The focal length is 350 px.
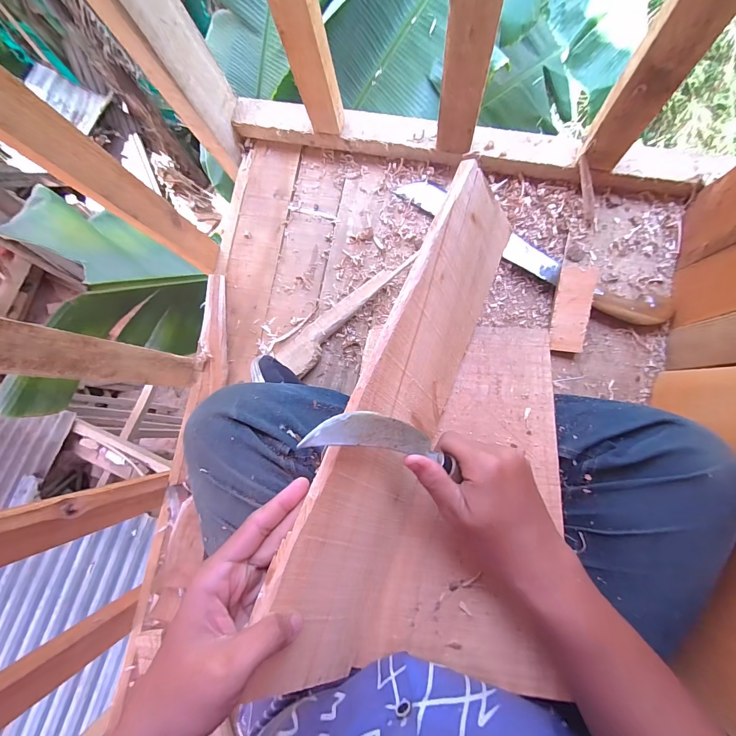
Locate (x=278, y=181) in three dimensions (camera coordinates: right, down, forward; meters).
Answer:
(-0.154, -0.320, 0.597)

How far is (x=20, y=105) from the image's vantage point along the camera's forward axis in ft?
1.01

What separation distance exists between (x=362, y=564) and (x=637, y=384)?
469 mm

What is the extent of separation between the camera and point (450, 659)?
302mm

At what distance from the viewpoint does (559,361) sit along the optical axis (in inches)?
20.47

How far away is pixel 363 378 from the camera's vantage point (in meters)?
0.26

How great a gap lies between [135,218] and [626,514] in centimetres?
62.6

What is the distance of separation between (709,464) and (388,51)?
1.28 m

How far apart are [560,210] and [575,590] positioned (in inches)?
20.31

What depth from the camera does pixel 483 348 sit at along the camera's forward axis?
37.8 centimetres

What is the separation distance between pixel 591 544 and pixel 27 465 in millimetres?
2190

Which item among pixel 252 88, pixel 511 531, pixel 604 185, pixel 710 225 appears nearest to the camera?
pixel 511 531

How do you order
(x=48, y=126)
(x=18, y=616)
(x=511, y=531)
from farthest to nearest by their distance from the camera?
(x=18, y=616)
(x=48, y=126)
(x=511, y=531)

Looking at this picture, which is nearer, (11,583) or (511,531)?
(511,531)

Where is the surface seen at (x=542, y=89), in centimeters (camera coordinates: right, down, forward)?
(78.5, -125.4, 156.7)

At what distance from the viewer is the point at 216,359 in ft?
1.89

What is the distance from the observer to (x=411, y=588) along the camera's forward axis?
1.052 ft

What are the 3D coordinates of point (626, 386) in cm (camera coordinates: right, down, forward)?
(37.3, 2.7, 50.1)

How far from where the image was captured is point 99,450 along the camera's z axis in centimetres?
160.7

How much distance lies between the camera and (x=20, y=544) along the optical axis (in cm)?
37.6

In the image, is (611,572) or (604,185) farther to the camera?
(604,185)

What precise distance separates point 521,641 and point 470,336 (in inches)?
11.09

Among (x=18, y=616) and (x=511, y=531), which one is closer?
(x=511, y=531)
